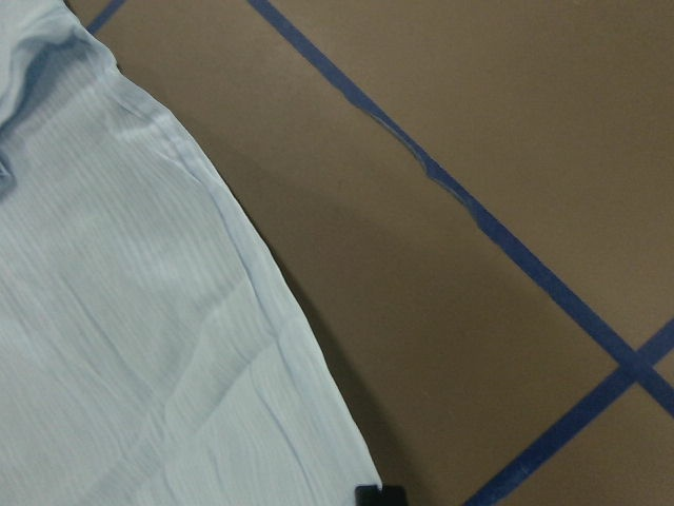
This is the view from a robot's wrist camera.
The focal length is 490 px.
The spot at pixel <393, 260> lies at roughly 28 cm from the camera.
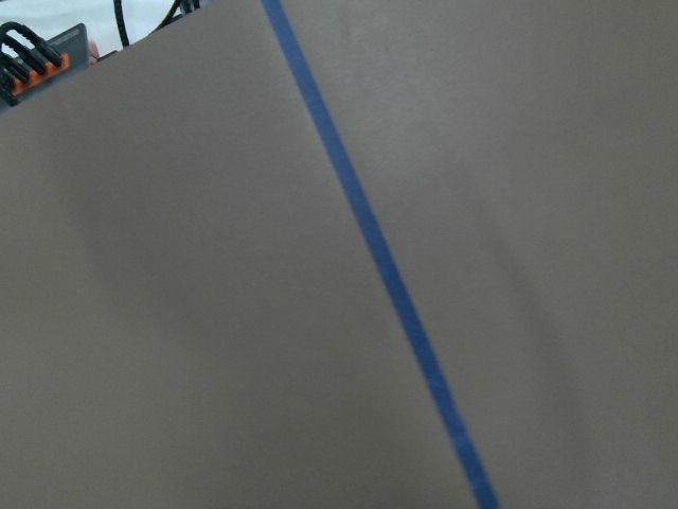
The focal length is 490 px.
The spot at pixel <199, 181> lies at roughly 28 cm from the camera.
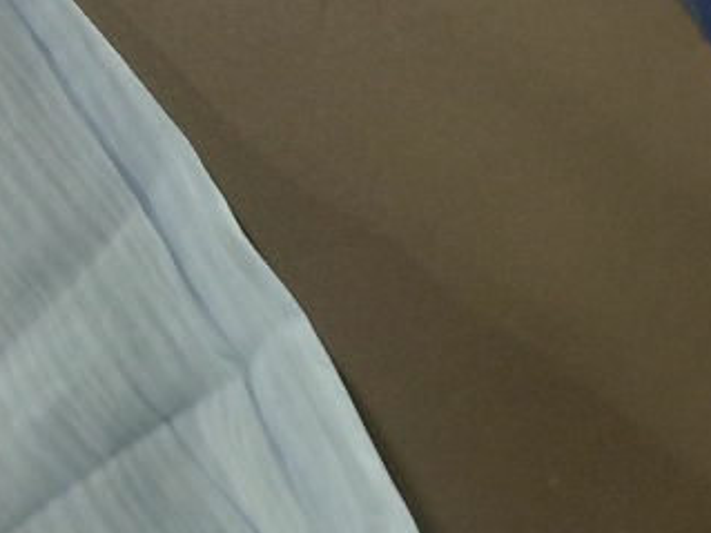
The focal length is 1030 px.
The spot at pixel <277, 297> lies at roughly 22 cm from the camera.
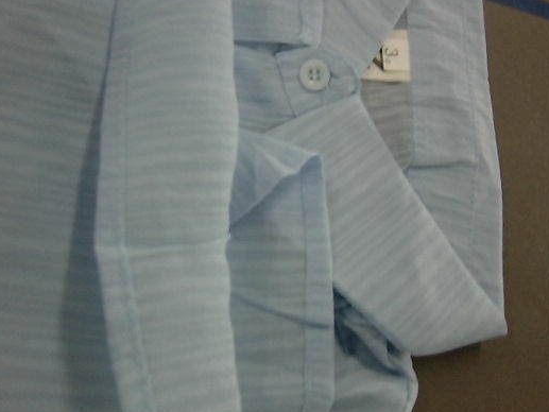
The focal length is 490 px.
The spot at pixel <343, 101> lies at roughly 20 cm from the camera.
